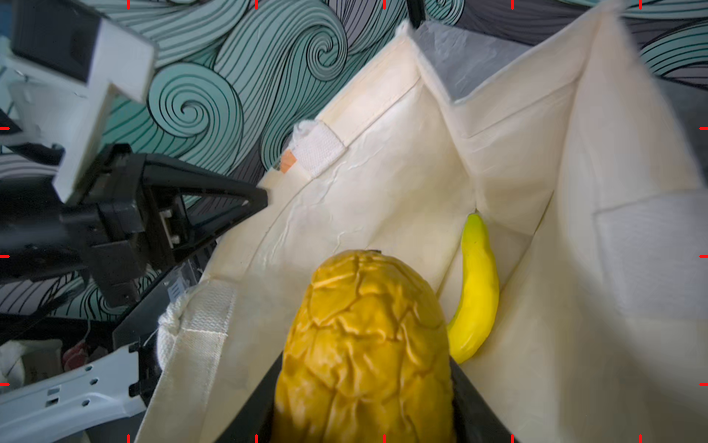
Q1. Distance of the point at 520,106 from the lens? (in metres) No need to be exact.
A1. Approximately 0.13m.

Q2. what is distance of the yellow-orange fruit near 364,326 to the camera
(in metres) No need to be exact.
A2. It's roughly 0.07m from the lens.

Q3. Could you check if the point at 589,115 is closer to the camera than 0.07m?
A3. no

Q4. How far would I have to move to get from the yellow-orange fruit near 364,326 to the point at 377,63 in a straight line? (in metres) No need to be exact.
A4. It's about 0.16m.

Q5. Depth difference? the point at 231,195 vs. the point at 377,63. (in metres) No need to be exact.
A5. Close to 0.03m.

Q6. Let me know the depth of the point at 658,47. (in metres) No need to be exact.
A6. Its depth is about 0.37m.

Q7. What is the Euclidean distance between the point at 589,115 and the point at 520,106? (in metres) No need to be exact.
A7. It comes to 0.03m.

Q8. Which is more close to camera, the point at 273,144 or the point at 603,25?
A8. The point at 603,25, it seems.

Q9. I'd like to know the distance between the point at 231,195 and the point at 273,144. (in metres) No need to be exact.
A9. Close to 0.45m.

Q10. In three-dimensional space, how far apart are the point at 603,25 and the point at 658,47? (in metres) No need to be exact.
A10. About 0.47m apart.

